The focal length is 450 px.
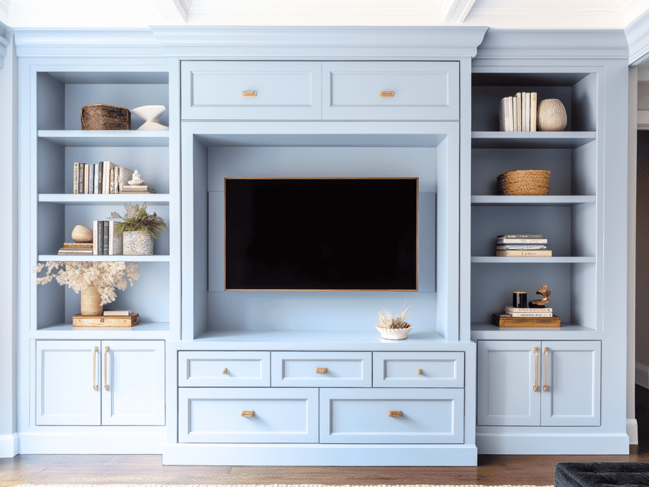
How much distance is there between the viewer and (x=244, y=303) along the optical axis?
3049mm

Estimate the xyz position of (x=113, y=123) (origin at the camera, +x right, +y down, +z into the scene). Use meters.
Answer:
(-1.30, -0.73, 2.75)

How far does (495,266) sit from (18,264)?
10.00 ft

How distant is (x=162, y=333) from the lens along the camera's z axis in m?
2.72

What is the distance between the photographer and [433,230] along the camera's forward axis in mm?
2980

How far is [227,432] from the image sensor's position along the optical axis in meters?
2.60

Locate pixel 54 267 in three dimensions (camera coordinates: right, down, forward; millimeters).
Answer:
(-1733, 156, 2867)

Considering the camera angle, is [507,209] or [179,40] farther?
[507,209]

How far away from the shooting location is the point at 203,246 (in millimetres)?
2877

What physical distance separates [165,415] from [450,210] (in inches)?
82.2

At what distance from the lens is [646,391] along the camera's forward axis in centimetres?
391

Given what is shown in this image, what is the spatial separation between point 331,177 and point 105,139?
1442 mm

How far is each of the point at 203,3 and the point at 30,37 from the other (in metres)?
1.04

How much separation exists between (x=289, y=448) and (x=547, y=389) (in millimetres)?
1579

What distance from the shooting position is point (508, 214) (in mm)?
3064

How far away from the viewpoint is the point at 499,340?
2711 millimetres

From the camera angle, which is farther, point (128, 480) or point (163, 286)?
point (163, 286)

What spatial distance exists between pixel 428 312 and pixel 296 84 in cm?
170

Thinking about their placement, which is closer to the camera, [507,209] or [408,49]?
[408,49]

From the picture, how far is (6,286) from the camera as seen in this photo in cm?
267

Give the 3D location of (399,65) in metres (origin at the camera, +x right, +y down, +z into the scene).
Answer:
(0.44, -1.03, 2.60)
